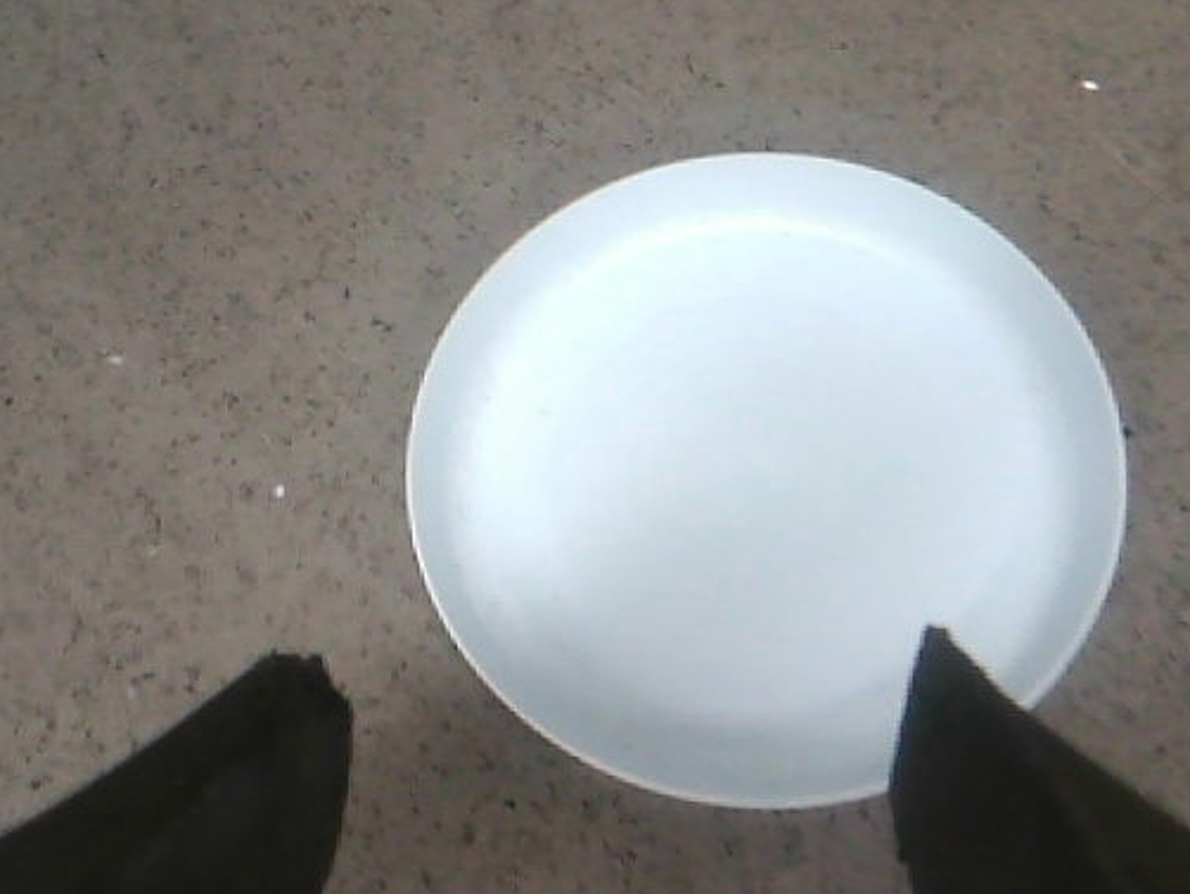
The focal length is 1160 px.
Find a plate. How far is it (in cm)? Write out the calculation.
Pixel: (764, 416)
Opposite edges: (460, 650), (1064, 302)
Size in pixels = √((1064 − 460)² + (650 − 302)²) = 697 px
Real size ≈ 18.2 cm
Distance from the camera = focal length × real size ÷ size in pixels = 1160 × 18.2 ÷ 697 = 30.3 cm
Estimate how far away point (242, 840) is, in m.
0.09
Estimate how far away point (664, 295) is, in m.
0.33
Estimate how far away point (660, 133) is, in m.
0.36
